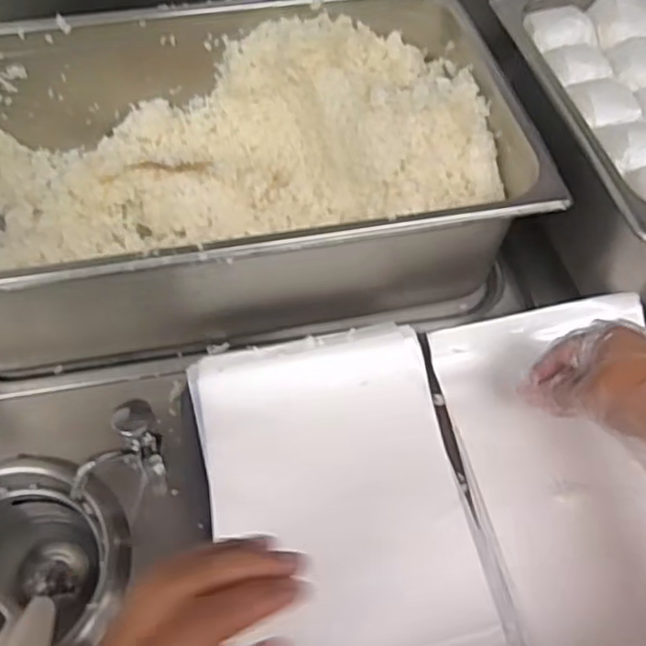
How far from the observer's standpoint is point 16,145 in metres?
0.720

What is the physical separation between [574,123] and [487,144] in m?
0.075

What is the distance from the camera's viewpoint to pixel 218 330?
60.7cm

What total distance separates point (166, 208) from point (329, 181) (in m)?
0.160

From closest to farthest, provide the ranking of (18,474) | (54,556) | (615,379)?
(615,379) → (18,474) → (54,556)

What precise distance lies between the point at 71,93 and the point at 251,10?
201 millimetres

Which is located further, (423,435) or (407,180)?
(407,180)

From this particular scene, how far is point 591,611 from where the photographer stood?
46.3 cm

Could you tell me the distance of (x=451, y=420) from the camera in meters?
0.552

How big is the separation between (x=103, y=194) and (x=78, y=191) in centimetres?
3.9

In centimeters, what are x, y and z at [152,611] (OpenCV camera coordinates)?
(-6.4, 10.8, 25.4)

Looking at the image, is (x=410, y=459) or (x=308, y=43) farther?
(x=308, y=43)

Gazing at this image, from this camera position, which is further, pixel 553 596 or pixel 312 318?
pixel 312 318

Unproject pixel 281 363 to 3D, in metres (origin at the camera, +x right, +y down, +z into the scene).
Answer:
(-0.034, 0.033, 0.559)

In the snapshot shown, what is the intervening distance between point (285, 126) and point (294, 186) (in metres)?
0.079

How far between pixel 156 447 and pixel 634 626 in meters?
0.360

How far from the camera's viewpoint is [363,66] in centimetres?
70.0

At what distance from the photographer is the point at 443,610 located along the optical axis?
46.5 centimetres

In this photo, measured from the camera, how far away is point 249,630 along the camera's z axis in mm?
258

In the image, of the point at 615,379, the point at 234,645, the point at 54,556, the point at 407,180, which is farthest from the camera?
the point at 407,180

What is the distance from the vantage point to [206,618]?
25.5 cm

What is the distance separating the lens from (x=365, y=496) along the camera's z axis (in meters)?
0.508

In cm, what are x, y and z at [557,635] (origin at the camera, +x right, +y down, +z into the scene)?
(15.6, 20.8, 45.6)
